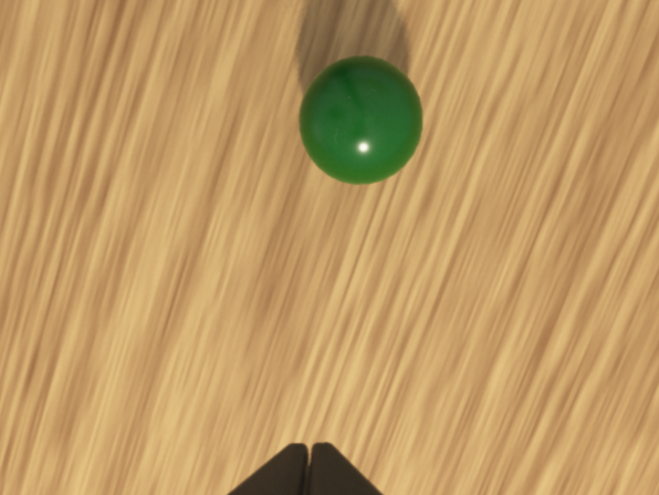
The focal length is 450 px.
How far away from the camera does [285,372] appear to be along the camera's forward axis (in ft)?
0.83

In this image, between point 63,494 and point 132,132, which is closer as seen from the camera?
point 132,132

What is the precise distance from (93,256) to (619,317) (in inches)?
11.43

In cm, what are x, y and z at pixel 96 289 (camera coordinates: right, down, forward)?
(-12.4, 2.2, 24.5)

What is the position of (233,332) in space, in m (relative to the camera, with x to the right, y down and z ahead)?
(-0.052, 0.047, 0.249)

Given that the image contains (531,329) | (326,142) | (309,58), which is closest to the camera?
(326,142)

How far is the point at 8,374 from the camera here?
251 mm

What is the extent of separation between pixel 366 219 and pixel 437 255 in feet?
0.14

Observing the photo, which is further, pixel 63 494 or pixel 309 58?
pixel 63 494

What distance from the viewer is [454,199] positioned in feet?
0.79

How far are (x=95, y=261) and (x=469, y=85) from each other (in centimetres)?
21.7

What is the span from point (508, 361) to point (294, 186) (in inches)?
6.06

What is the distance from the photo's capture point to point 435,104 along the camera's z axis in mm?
234

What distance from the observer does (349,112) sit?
0.590ft

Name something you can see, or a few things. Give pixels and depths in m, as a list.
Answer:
- ball (361,120): 0.180 m

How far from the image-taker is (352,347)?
0.25 metres

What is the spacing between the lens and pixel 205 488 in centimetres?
26.2

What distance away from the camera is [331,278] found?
0.25m
